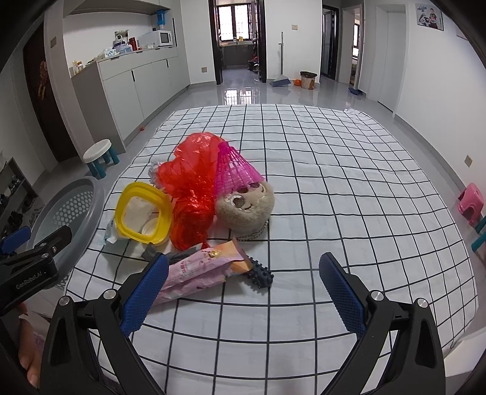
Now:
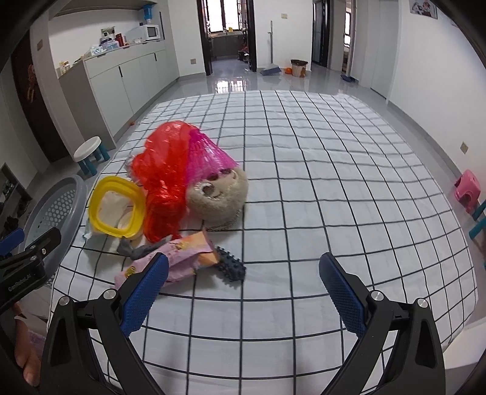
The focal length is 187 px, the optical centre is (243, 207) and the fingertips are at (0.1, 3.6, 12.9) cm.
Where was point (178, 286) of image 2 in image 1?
[206, 292]
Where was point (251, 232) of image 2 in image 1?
[277, 243]
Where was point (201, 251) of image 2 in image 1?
[234, 259]
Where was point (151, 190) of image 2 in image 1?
[180, 199]
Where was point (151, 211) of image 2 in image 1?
[180, 219]
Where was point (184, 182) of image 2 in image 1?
[213, 193]
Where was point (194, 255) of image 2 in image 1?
[227, 263]
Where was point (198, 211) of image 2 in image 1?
[228, 222]
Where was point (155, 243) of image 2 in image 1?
[183, 250]
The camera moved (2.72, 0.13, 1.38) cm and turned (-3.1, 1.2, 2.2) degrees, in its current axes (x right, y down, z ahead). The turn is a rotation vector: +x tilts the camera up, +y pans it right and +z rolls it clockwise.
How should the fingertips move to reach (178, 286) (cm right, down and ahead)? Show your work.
In image 1: (206, 292)
Lens distortion: too large to triangulate
Estimated depth ≈ 17.1 cm
Right of the camera ≈ -6.8 cm
Down from the camera ≈ 8.1 cm
Offset = (right, down, depth) - fingertips = (-6.8, 8.1, 17.1) - (0.1, 3.6, 12.9) = (-6.9, 4.5, 4.2) cm
Between the fingers? no
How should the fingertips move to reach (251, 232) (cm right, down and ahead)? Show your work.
In image 1: (277, 243)
Lens distortion: small
Without the rotation = (277, 243) rotated by (3.1, -1.2, -2.2) degrees = (274, 231)
Shift in x = 274 - 251 = 23 px
Pixels from centre = 274 - 243 = 31 px
Depth = (focal length · move right - pixels from centre · move ahead) / shift = (187 · 2.72 - 31 · 1.38) / 23 = (508.64 - 42.78) / 23 = 465.86 / 23 = 20.3 cm
Right of the camera = (x - centre x) · depth / focal length = (251 - 243) · 20.3 / 187 = 0.9 cm
Down from the camera = (y - centre y) · depth / focal length = (232 - 207) · 20.3 / 187 = 2.7 cm
Offset = (right, down, depth) - fingertips = (0.9, 2.7, 20.3) - (0.1, 3.6, 12.9) = (0.8, -0.9, 7.4) cm
Between the fingers? no
